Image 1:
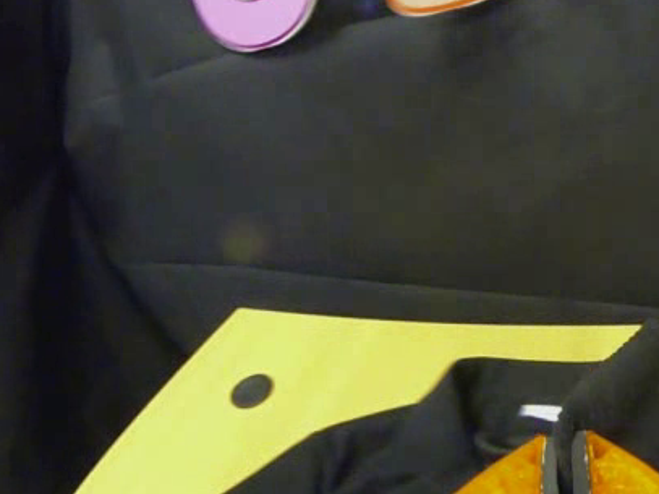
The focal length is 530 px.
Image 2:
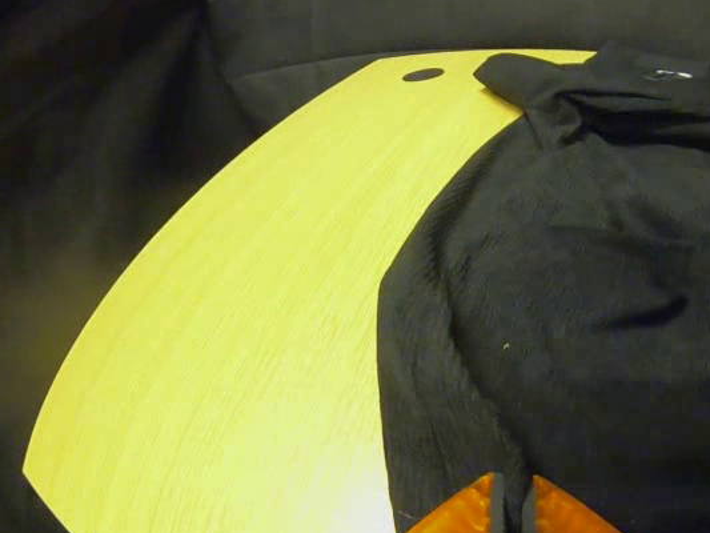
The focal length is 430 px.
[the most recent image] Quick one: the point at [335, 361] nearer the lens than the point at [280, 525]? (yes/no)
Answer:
no
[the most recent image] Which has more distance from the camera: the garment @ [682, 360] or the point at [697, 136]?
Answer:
Of the point at [697, 136] and the garment @ [682, 360], the one sitting further away is the point at [697, 136].
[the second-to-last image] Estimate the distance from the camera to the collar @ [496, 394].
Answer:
The range from the camera to the collar @ [496, 394] is 39.3 cm.
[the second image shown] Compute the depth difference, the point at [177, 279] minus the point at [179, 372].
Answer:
Subtracting the depth of the point at [179, 372] from that of the point at [177, 279] gives 7.7 cm.
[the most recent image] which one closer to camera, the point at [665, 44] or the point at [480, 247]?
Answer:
Between the point at [480, 247] and the point at [665, 44], the nearer to the camera turns out to be the point at [480, 247].
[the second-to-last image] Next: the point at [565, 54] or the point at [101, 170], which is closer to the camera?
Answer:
Weighing the point at [565, 54] against the point at [101, 170] for camera distance, the nearer is the point at [565, 54].
